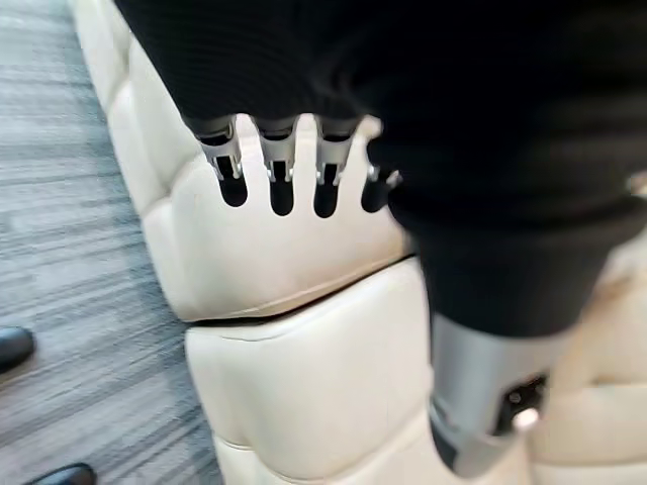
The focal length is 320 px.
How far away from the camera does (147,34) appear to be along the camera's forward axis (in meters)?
0.067

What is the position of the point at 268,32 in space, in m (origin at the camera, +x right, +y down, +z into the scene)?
(-0.012, -0.045, 0.063)

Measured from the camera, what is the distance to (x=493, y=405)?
7.7cm

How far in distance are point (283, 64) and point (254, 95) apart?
1.4 centimetres

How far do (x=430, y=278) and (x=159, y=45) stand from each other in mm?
79

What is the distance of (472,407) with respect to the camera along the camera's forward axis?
0.079 metres

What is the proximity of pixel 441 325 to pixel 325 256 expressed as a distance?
330 mm

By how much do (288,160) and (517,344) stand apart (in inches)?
4.99

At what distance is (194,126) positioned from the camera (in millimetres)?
103

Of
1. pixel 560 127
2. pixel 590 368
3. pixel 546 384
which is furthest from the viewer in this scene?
pixel 590 368

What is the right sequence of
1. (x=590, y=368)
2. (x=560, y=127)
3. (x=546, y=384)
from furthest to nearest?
(x=590, y=368) > (x=546, y=384) > (x=560, y=127)

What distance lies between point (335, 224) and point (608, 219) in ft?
1.139

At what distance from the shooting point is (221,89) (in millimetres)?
79

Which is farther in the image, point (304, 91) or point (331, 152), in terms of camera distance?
point (331, 152)

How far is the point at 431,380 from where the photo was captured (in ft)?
1.516

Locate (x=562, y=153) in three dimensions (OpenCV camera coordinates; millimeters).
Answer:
(38, -18, 52)

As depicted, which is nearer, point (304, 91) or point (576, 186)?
point (576, 186)

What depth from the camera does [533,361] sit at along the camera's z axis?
0.069 meters

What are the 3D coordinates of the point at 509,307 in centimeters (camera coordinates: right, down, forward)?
(3.5, 0.9, 6.3)

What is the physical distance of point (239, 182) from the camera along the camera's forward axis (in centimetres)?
16.5

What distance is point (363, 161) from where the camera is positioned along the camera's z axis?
40.8 cm

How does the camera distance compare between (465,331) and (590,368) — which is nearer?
(465,331)

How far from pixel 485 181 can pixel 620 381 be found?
101.4 centimetres
